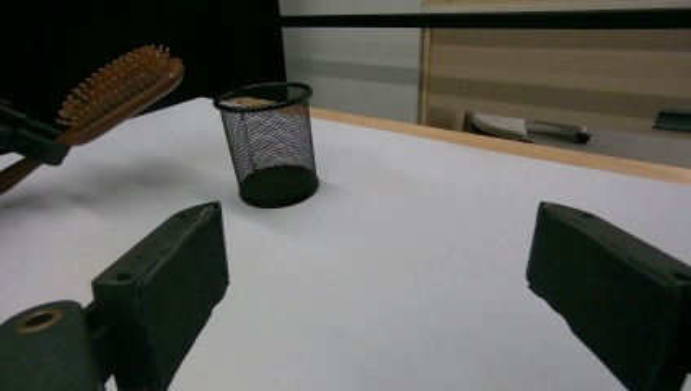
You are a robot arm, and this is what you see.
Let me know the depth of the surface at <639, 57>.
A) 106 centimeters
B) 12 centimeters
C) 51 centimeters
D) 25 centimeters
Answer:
A) 106 centimeters
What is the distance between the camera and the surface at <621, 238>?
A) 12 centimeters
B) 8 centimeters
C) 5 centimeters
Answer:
B) 8 centimeters
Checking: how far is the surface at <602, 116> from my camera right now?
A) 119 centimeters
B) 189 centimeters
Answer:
A) 119 centimeters
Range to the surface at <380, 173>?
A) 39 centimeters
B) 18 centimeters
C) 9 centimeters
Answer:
A) 39 centimeters
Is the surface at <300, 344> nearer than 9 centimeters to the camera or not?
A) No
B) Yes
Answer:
A) No
